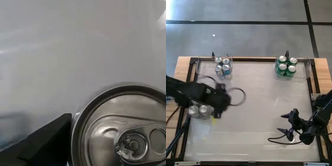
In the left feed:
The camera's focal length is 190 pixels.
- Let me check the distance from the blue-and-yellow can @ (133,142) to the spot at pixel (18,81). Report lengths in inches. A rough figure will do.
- 13 inches
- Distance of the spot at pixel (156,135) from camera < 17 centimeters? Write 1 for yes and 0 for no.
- 1
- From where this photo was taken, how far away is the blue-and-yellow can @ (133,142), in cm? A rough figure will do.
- 8 centimeters
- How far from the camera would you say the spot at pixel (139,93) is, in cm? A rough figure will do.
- 9 centimeters
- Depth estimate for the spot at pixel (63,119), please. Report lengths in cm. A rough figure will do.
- 10 centimeters
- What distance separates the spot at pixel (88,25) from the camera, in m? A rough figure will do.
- 0.32 meters
